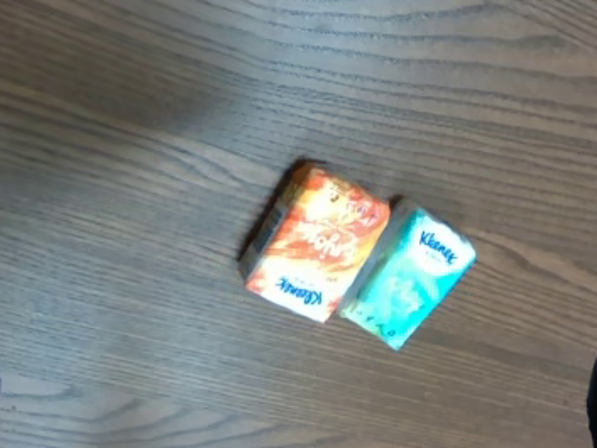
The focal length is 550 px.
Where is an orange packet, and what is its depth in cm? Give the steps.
Pixel: (323, 224)
Edges: (278, 302), (348, 182)
Size in the image = √((348 − 278)² + (302 − 182)²) = 139 px
Real size ≈ 7.4 cm
Depth = focal length × real size ÷ size in the image = 550 × 7.4 ÷ 139 = 29.3 cm
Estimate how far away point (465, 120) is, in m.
0.31
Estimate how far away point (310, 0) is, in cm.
27.4
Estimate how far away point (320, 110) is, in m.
0.29
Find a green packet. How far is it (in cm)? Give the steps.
Pixel: (421, 259)
Edges: (371, 332), (443, 221)
Size in the image = √((443 − 371)² + (332 − 221)²) = 132 px
Real size ≈ 7.4 cm
Depth = focal length × real size ÷ size in the image = 550 × 7.4 ÷ 132 = 30.8 cm
